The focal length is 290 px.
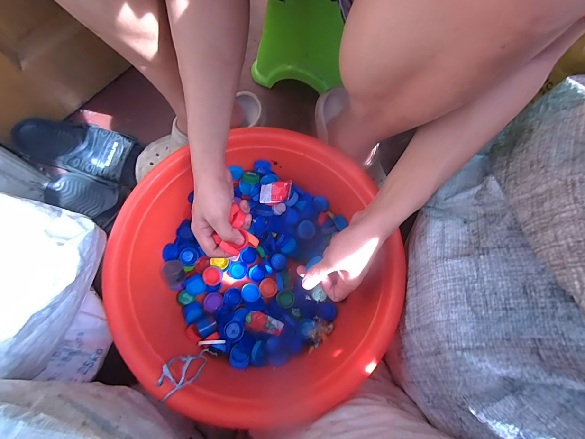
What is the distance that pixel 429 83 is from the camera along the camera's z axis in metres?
0.20

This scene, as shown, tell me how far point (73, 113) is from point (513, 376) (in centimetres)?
80.4

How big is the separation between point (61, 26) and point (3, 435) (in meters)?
0.58

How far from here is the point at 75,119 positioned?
0.60m

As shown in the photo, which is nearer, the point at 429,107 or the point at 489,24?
the point at 489,24

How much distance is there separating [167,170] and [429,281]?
380 millimetres

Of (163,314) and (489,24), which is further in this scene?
(163,314)

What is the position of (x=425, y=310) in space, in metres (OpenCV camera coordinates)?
(0.150, 0.102, 0.324)

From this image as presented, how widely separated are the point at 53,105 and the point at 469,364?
0.77 meters

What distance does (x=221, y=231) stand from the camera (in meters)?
0.37

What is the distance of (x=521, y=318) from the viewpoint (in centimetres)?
26.3

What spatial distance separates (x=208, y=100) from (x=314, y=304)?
14.10 inches

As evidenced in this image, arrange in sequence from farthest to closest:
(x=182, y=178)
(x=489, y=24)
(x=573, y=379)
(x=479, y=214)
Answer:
(x=182, y=178), (x=479, y=214), (x=573, y=379), (x=489, y=24)

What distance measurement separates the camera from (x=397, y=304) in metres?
0.38

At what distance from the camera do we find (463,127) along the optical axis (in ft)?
0.98

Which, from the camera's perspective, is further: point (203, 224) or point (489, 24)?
point (203, 224)

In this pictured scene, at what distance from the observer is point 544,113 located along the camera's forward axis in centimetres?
32.7

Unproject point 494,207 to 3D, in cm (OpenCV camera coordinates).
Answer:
(24.3, -1.5, 34.8)

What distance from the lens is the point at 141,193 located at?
1.334ft

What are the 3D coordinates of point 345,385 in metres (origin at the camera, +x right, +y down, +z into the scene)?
(0.063, 0.197, 0.344)

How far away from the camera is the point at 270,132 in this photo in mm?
440

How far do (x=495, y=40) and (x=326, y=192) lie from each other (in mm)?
354

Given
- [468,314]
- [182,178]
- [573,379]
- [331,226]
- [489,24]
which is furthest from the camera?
[331,226]
